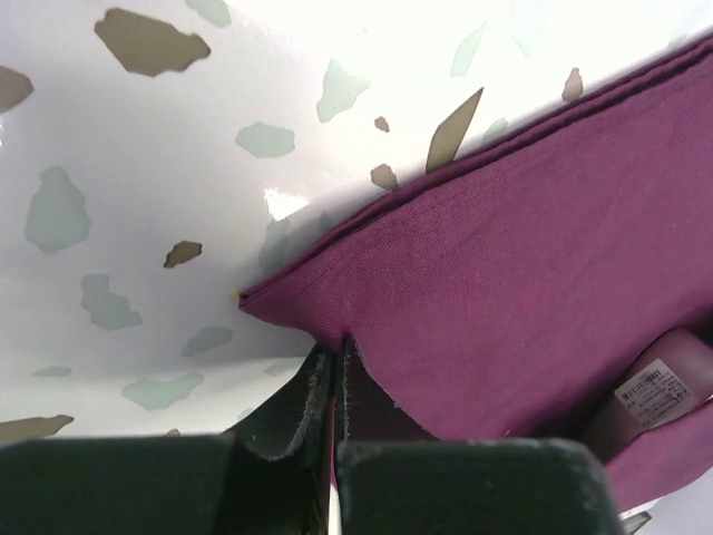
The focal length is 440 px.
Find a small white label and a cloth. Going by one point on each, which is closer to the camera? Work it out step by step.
Small white label: pixel (654, 392), depth: about 28.2 cm
Cloth: pixel (504, 284), depth: about 17.0 cm
Compare the depths: 17.0 < 28.2
Closer to the camera: cloth
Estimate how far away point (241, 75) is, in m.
0.092
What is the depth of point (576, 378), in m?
0.264
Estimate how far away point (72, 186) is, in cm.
9.0
